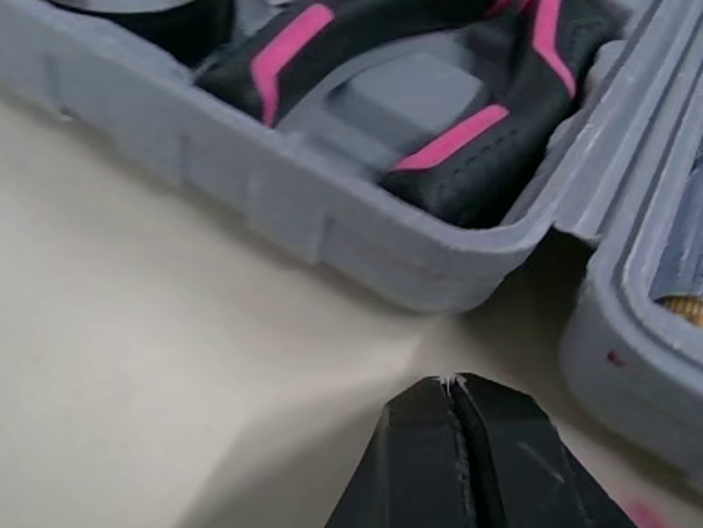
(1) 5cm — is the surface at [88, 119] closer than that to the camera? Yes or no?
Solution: no
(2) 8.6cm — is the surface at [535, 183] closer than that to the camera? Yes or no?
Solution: no
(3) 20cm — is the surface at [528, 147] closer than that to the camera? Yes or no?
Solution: yes
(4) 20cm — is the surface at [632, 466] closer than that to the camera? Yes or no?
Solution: yes
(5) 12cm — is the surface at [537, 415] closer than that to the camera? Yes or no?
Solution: yes
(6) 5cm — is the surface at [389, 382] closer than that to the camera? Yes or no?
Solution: no
